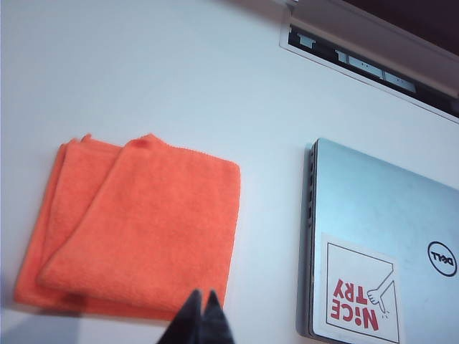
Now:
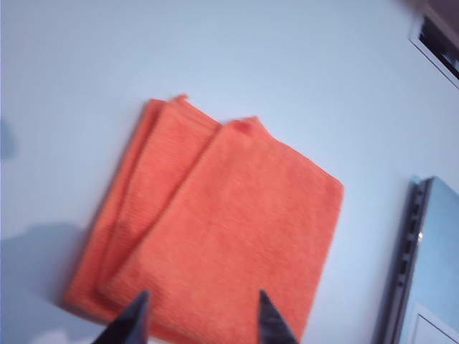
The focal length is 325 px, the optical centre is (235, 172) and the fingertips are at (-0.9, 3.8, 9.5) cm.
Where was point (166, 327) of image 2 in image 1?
[98, 297]
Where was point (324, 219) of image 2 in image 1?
[226, 193]
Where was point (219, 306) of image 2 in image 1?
[142, 274]
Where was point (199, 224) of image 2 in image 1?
[115, 221]
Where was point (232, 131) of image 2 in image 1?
[132, 149]
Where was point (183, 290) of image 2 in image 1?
[107, 268]
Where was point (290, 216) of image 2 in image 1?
[196, 198]
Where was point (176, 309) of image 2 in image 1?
[102, 282]
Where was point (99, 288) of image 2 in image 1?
[37, 282]
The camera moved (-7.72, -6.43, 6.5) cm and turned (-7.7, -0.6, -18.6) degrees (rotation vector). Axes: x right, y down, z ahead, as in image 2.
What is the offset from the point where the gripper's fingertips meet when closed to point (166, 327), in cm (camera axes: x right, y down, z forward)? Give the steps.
Match in image 1: (98, 297)
Lens distortion: small
Without the rotation = (98, 297) rotated by (7.7, 0.6, 18.6) degrees = (82, 202)
Shift in y = 202 − 327 = -125 px
Pixels from centre = 202 − 172 = 30 px
Depth = (focal length × move down − pixels from centre × move ahead) / shift = (325 × (-6.43) − 30 × 6.5) / (-125) = (-2089.75 − 195) / (-125) = -2284.75 / (-125) = 18.3 cm
Right of the camera = (x − centre x) × depth / focal length = (166 − 235) × 18.3 / 325 = -3.9 cm
Down from the camera = (y − centre y) × depth / focal length = (327 − 172) × 18.3 / 325 = 8.7 cm
Offset = (right, down, depth) − fingertips = (-3.9, 8.7, 18.3) − (-0.9, 3.8, 9.5) = (-3.0, 4.9, 8.8) cm
Would the fingertips close on that exact spot? no
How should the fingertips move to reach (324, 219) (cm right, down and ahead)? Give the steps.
Match in image 1: (226, 193)
Lens distortion: small
Without the rotation = (226, 193) rotated by (7.7, 0.6, 18.6) degrees = (230, 147)
Shift in x = 230 − 324 = -94 px
Pixels from centre = 230 − 235 = -5 px
Depth = (focal length × move right − pixels from centre × move ahead) / shift = (325 × (-7.72) − (-5) × 6.5) / (-94) = (-2509 − (-32.5)) / (-94) = -2476.5 / (-94) = 26.3 cm
Right of the camera = (x − centre x) × depth / focal length = (324 − 235) × 26.3 / 325 = 7.2 cm
Down from the camera = (y − centre y) × depth / focal length = (219 − 172) × 26.3 / 325 = 3.8 cm
Offset = (right, down, depth) − fingertips = (7.2, 3.8, 26.3) − (-0.9, 3.8, 9.5) = (8.1, 0.0, 16.8) cm
Would the fingertips close on that exact spot? no
